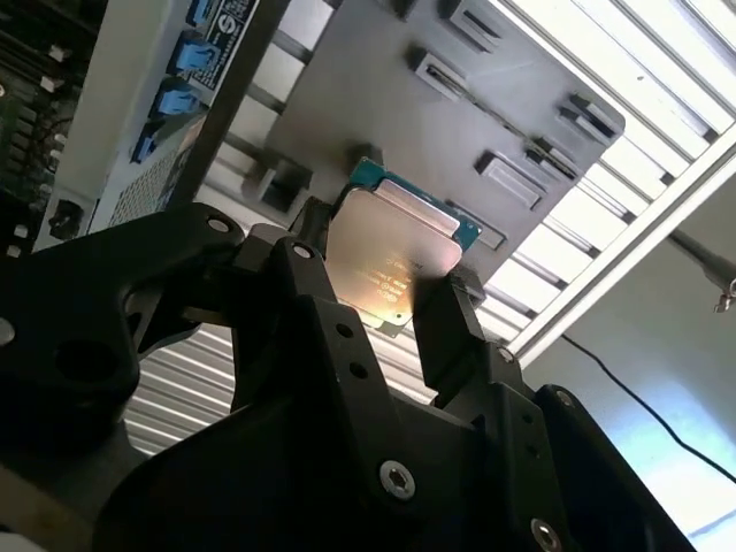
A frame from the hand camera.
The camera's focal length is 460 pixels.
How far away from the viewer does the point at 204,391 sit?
Roughly 469 mm.
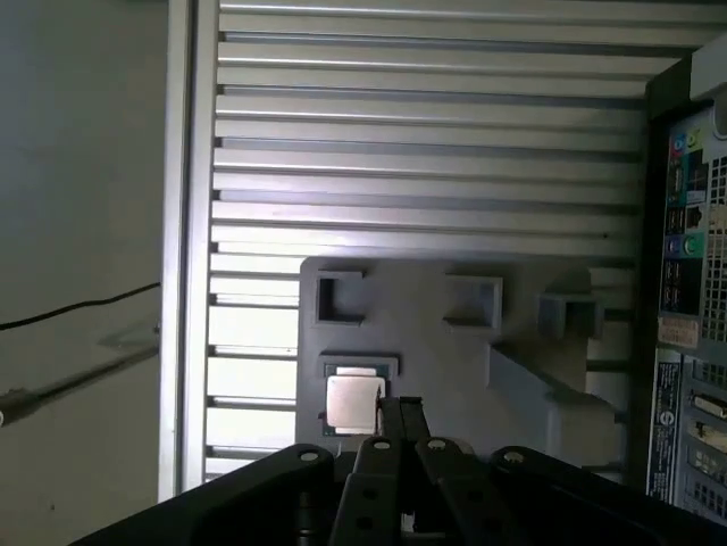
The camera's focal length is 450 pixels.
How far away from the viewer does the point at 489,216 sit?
Roughly 338 mm.
